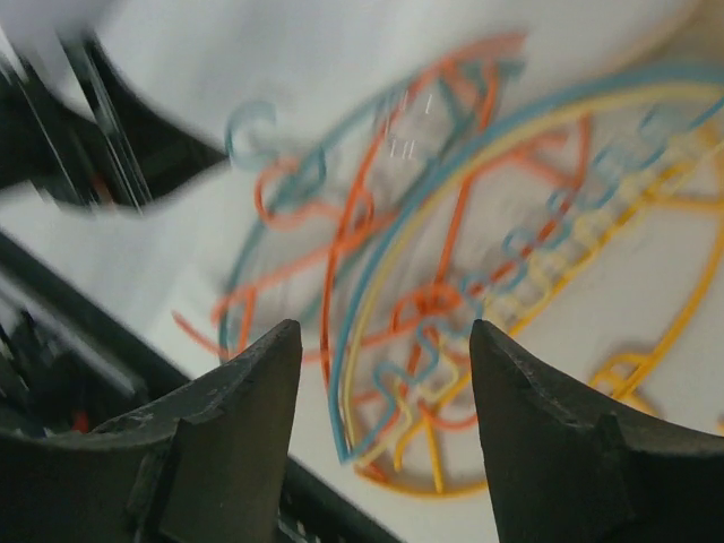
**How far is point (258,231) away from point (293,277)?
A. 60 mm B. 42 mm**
A

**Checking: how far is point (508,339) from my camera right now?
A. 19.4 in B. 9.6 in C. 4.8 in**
C

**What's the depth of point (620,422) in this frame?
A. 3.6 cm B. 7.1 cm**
B

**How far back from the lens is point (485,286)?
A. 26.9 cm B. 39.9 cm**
B

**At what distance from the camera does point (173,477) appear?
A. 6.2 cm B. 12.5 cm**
A

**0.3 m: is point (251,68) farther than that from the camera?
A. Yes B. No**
A

